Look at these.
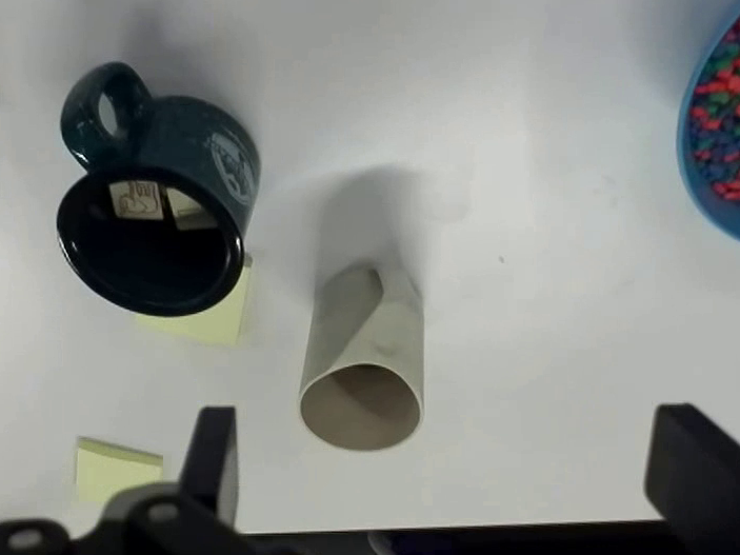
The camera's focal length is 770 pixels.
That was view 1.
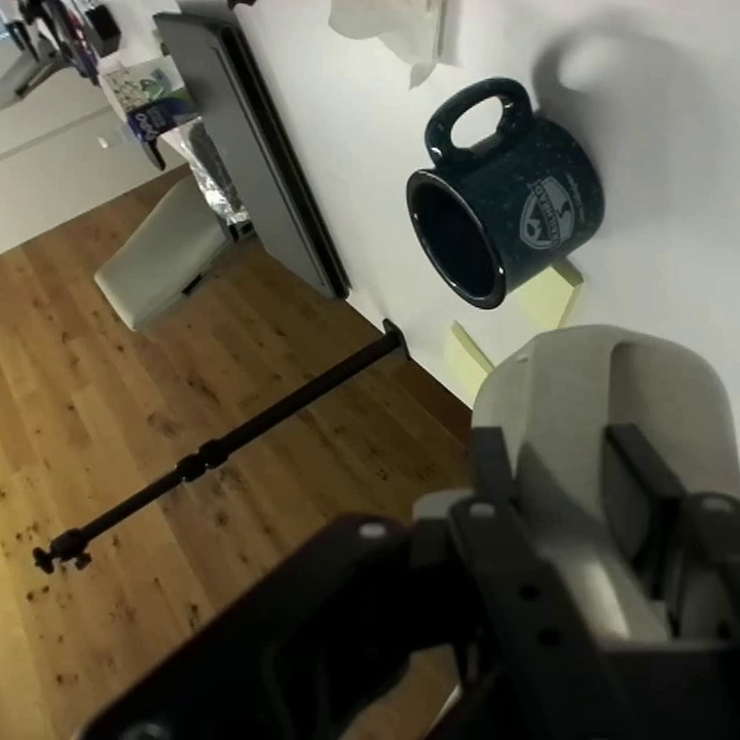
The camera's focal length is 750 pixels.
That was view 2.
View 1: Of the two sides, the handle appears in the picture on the left.
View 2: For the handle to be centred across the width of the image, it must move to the left.
